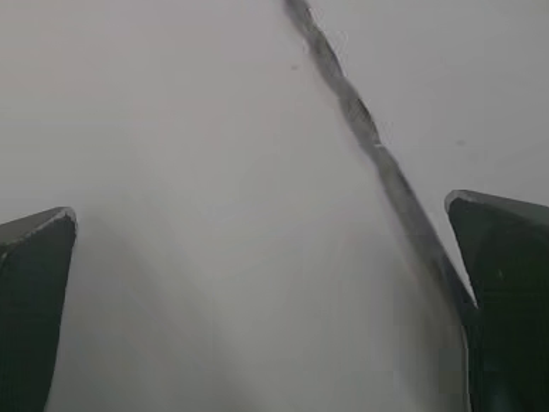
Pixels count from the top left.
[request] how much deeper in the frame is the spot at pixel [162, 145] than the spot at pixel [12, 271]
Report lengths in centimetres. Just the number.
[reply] 4.2
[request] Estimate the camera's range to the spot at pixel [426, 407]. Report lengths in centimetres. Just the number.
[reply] 9.0
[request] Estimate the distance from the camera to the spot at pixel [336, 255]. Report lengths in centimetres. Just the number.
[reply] 10.4
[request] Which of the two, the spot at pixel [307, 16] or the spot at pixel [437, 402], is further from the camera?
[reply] spot at pixel [307, 16]
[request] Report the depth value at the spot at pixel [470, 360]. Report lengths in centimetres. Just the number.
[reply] 9.5
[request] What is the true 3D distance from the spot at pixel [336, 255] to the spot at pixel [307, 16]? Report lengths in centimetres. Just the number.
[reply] 7.3
